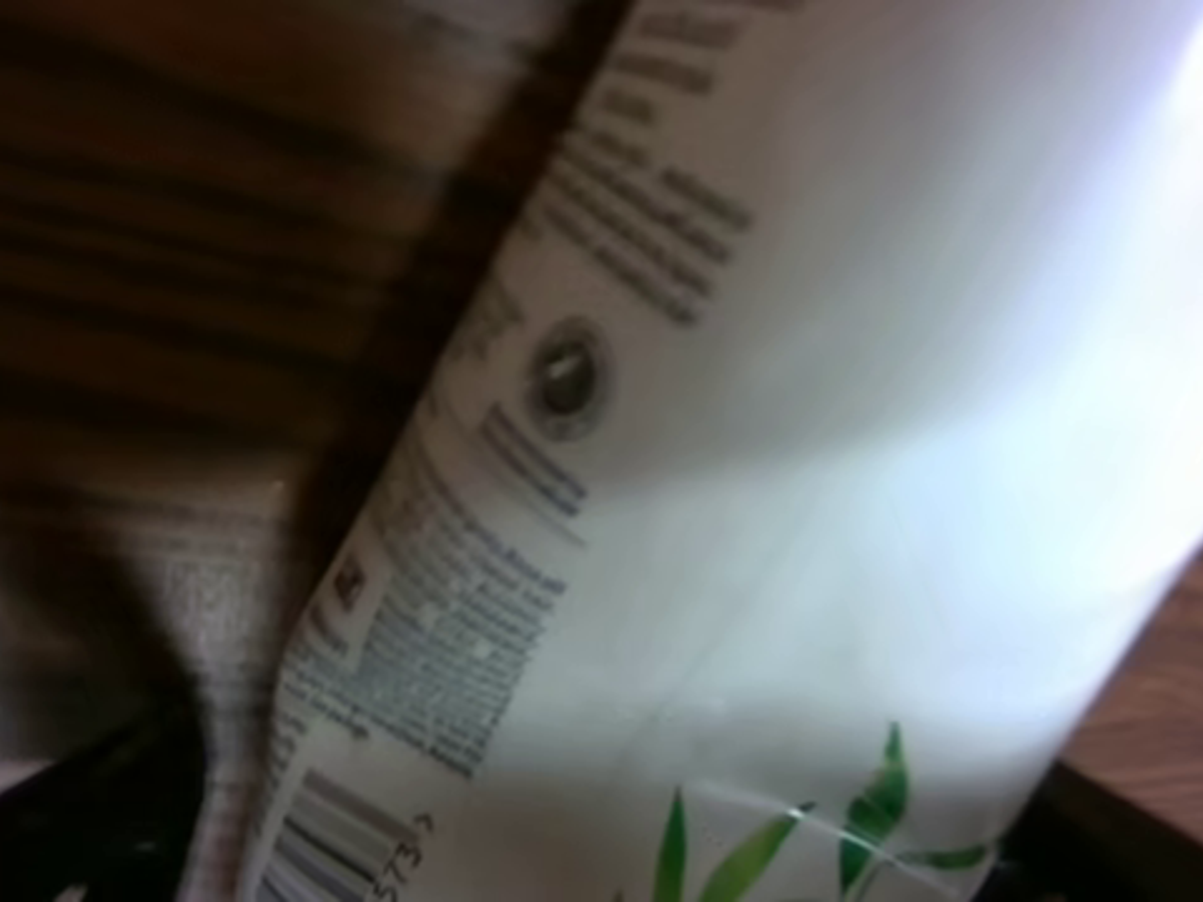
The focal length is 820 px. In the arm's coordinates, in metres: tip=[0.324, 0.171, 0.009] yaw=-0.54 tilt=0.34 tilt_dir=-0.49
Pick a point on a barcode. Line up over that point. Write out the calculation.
Barcode: pixel (327, 840)
Spot straight below the gripper: (515, 662)
Error right in the picture ≈ -0.026 m
Error up in the picture ≈ 0.004 m
Picture right, in the arm's axes = (cos(yaw), sin(yaw)) = (cos(-0.54), sin(-0.54)) = (0.858, -0.514)
Picture up, in the arm's axes = (-sin(yaw), cos(yaw)) = (0.514, 0.858)
Move = error right × picture right + error up × picture up = -0.026 × (0.858, -0.514) + 0.004 × (0.514, 0.858) = (-0.020, 0.017) m
New position = tip + move = (0.324, 0.171) + (-0.020, 0.017) = (0.304, 0.188) m
Distance to move = √((-0.020)² + 0.017²) = 0.026 m
Lined up before moving (within 0.02 m)? 0.026 ≥ 0.02, so no
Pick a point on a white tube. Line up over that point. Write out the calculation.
White tube: pixel (768, 452)
Spot straight below the gripper: (515, 662)
Error right in the picture ≈ 0.004 m
Error up in the picture ≈ 0.049 m
Picture right, in the arm's axes = (cos(yaw), sin(yaw)) = (cos(-0.54), sin(-0.54)) = (0.858, -0.514)
Picture up, in the arm's axes = (-sin(yaw), cos(yaw)) = (0.514, 0.858)
Move = error right × picture right + error up × picture up = 0.004 × (0.858, -0.514) + 0.049 × (0.514, 0.858) = (0.029, 0.040) m
New position = tip + move = (0.324, 0.171) + (0.029, 0.040) = (0.353, 0.211) m
Distance to move = √(0.029² + 0.040²) = 0.049 m
Lined up before moving (within 0.02 m)? 0.049 ≥ 0.02, so no
